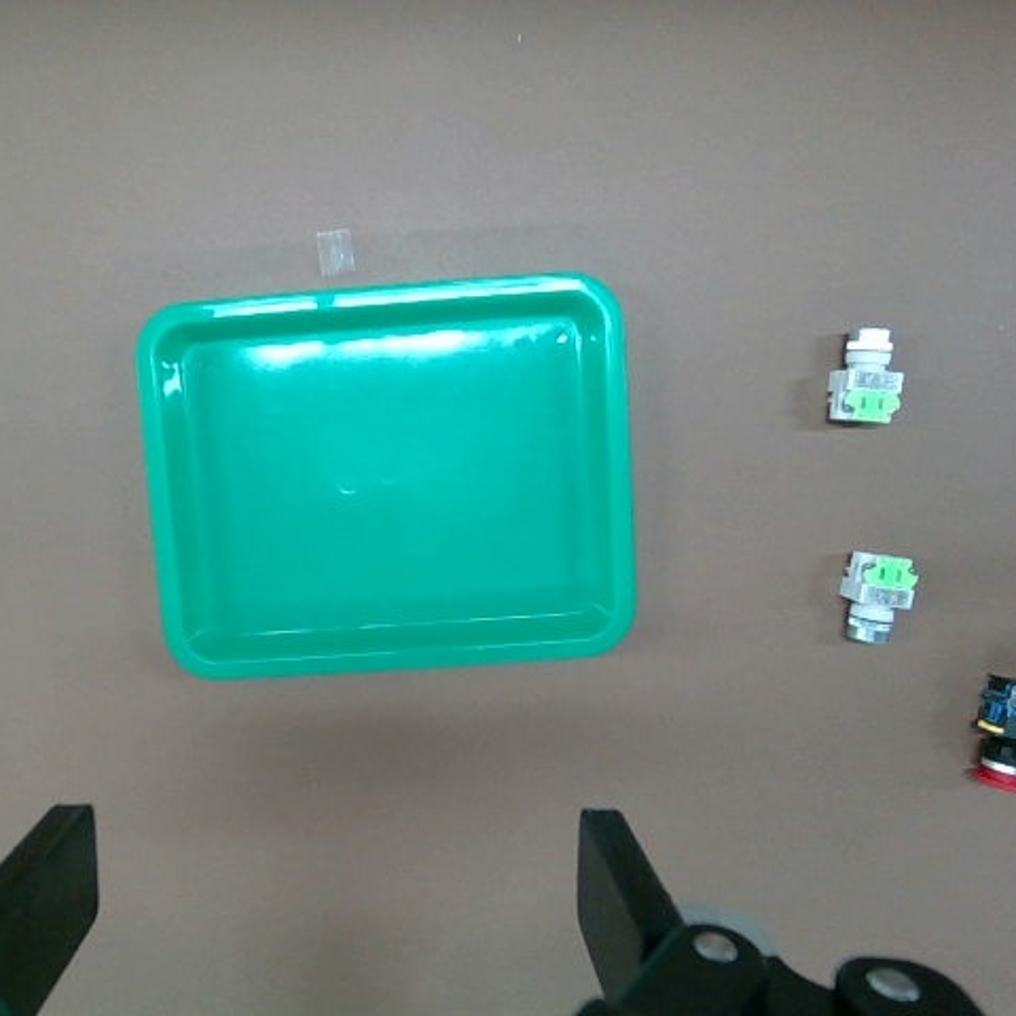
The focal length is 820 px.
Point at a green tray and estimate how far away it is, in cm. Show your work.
Position in the image: (392, 464)
Edge pixels: (151, 493), (630, 461)
Size in the image = √((630 - 151)² + (493 - 461)²) = 480 px
Actual size ≈ 33.0 cm
Depth = focal length × actual size / size in the image = 820 × 33.0 / 480 = 56.4 cm
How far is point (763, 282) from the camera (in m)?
0.57
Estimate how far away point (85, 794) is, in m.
0.64
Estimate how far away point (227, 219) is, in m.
0.57
